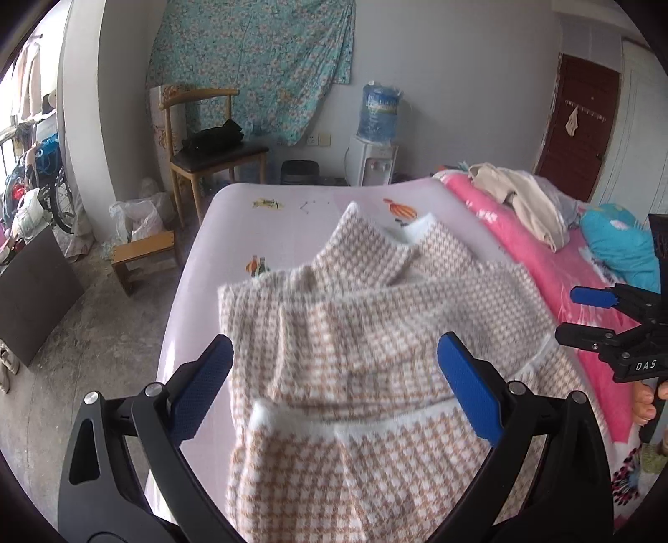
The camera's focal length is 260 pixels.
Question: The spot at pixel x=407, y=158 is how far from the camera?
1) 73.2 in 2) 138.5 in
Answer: 1

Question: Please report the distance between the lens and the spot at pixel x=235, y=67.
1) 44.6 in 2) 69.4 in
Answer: 1

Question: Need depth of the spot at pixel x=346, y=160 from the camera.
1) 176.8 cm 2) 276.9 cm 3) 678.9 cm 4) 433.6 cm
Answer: 1

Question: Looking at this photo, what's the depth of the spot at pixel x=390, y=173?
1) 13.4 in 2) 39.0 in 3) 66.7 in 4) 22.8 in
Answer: 3

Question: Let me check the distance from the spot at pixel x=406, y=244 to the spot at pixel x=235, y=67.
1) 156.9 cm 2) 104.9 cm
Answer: 1

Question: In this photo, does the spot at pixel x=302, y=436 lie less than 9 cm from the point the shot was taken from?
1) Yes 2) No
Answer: 2

